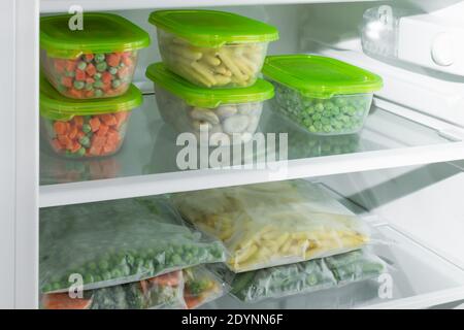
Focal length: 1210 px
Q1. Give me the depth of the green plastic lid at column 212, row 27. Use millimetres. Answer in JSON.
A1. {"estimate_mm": 1351}

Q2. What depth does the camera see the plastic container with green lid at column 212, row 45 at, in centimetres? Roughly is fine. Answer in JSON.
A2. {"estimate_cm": 130}

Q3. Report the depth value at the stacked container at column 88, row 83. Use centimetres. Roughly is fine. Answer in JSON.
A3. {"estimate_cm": 126}

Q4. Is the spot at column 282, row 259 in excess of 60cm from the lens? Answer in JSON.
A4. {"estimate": true}

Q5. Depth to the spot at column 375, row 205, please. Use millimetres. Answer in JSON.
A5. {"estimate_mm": 1618}

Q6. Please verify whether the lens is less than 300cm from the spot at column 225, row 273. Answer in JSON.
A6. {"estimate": true}

